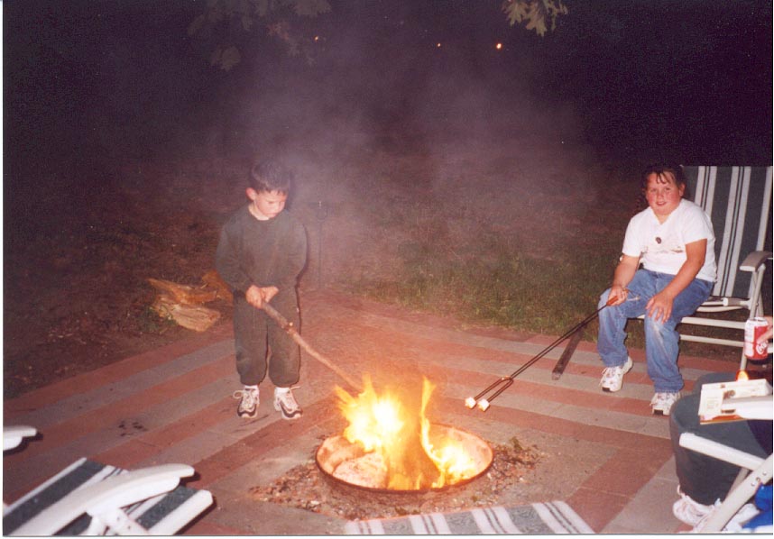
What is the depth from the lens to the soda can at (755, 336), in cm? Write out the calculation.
Edges: (758, 317), (754, 361)
True size parallel to the image plane ≈ 20.3 cm
Apparent size = √((758 - 754)² + (361 - 317)²) = 44 px
Focal length ≈ 620 px
Distance from the camera = focal length · true size / apparent size = 620 · 20.3 / 44 = 286.0 cm
